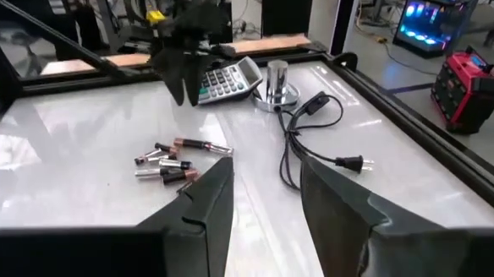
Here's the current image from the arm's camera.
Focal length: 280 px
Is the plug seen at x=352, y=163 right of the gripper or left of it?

Right

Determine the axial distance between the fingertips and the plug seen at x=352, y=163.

~25.4 cm

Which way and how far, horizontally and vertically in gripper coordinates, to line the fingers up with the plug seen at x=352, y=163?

Right 14.2 cm and down 13.4 cm

